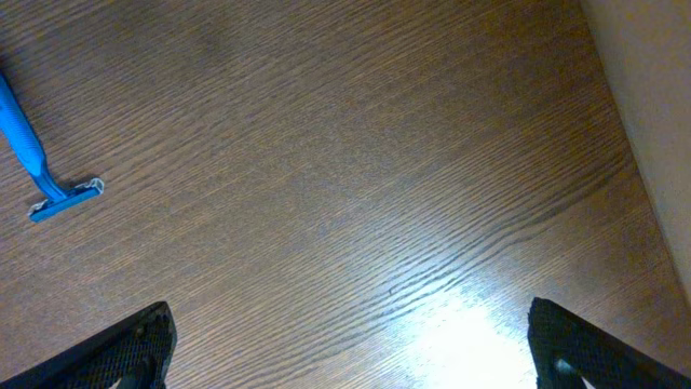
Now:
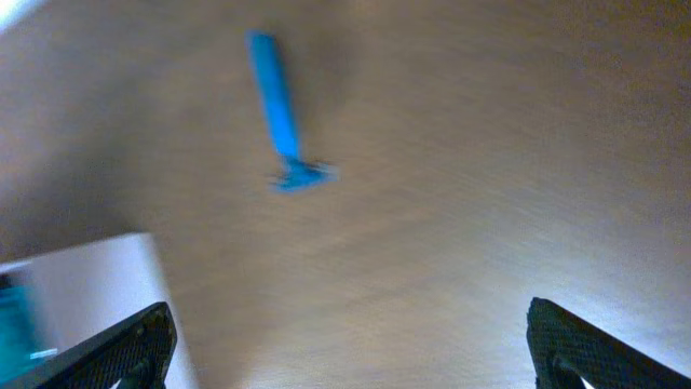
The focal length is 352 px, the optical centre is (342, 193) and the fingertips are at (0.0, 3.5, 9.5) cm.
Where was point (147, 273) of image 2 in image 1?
out of view
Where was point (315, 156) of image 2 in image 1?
[74, 169]
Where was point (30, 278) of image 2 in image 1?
out of view
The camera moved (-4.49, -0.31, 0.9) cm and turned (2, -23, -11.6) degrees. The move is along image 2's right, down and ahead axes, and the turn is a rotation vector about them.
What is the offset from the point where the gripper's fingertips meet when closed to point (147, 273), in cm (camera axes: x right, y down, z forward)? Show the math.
In image 1: out of view, so can't triangulate
Estimated depth ≈ 29.2 cm
Right of the camera = (x - centre x) · depth / focal length = (147 - 342) · 29.2 / 352 = -16.2 cm
Down from the camera = (y - centre y) · depth / focal length = (273 - 193) · 29.2 / 352 = 6.6 cm
Offset = (right, down, depth) - fingertips = (-16.2, 6.6, 29.2) - (0.0, 3.5, 9.5) = (-16.2, 3.1, 19.7) cm
Between the fingers? no
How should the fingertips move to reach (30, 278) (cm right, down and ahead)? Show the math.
In image 1: out of view, so can't triangulate
Estimated depth ≈ 21.5 cm
Right of the camera ≈ -19.3 cm
Down from the camera ≈ 5.2 cm
Offset = (right, down, depth) - fingertips = (-19.3, 5.2, 21.5) - (0.0, 3.5, 9.5) = (-19.3, 1.7, 12.0) cm
Between the fingers? no
